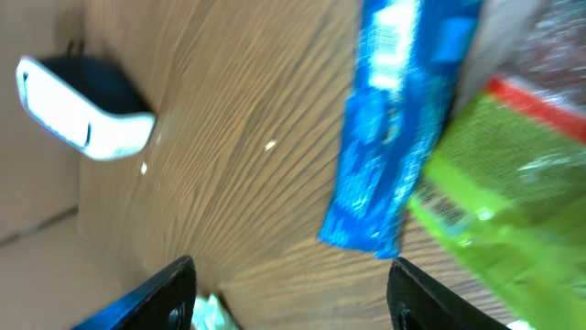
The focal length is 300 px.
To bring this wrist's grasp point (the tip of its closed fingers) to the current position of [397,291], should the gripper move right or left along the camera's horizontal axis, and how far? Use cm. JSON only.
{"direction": "right", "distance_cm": 3.1}

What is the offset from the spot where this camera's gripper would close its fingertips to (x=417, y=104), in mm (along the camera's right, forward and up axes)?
(62, 48, 64)

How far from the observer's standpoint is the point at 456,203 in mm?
148

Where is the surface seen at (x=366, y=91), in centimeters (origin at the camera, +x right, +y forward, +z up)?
(4.0, 15.5, 3.8)

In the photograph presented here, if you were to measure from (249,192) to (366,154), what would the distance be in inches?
6.44

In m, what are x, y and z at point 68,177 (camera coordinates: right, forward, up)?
(-0.518, 0.687, -0.032)

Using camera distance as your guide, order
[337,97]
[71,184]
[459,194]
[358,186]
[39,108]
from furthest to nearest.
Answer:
[71,184]
[39,108]
[337,97]
[358,186]
[459,194]

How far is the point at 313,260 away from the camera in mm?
286

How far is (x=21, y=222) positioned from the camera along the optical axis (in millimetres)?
742

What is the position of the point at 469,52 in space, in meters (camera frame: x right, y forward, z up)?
(0.088, 0.145, 0.055)

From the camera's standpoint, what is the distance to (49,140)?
0.535 meters

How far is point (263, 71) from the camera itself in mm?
230

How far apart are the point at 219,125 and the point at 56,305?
997 mm

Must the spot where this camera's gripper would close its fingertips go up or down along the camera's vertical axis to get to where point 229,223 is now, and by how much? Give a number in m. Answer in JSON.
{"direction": "down", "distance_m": 0.036}

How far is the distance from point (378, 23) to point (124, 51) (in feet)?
1.034

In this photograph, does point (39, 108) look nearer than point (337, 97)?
No

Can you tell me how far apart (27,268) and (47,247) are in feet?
0.227

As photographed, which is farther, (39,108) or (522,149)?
(39,108)

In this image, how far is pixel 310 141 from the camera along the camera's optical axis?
230 millimetres

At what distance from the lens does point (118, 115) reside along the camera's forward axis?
325 millimetres

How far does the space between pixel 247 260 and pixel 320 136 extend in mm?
213

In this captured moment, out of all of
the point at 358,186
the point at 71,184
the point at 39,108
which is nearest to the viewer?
the point at 358,186

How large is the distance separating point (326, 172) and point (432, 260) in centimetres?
9.7

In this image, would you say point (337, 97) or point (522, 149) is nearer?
point (522, 149)

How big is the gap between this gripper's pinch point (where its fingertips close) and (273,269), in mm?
257

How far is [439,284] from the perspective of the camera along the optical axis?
0.073 metres

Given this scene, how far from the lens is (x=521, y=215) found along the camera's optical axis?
0.129 m
